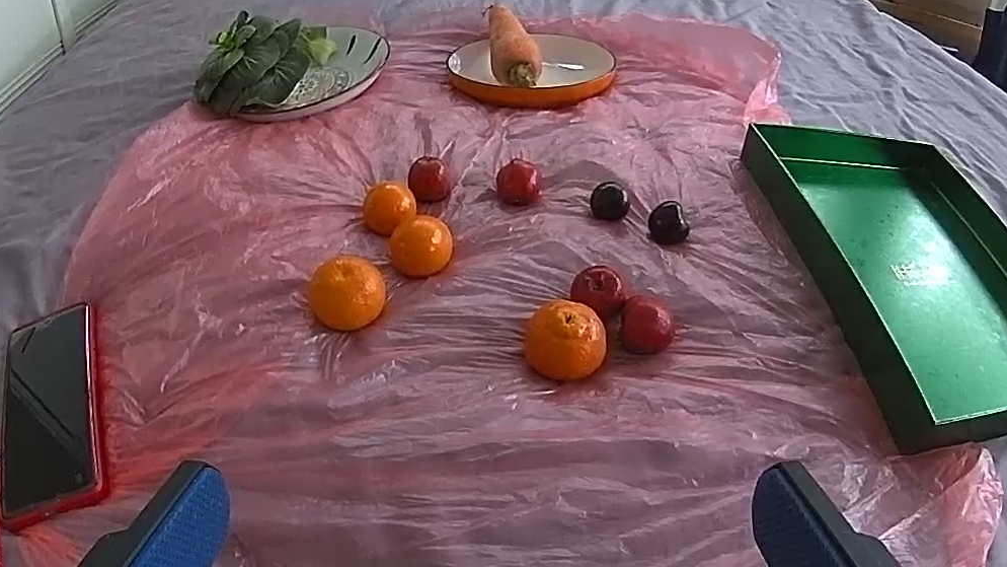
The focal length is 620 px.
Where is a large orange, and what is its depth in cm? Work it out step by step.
Pixel: (562, 331)
Opposite edges: (524, 340), (606, 340)
Size in the image = 606 - 524 = 82 px
Real size ≈ 4.4 cm
Distance = focal length * real size / size in the image = 620 * 4.4 / 82 = 33.3 cm
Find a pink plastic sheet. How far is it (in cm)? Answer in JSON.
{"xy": [472, 560], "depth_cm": 25.0}
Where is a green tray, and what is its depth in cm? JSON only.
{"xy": [967, 345], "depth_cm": 33.4}
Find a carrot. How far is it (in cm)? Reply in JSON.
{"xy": [518, 61], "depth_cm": 55.6}
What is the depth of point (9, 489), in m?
0.264
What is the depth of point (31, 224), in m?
0.420
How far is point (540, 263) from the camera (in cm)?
39.0
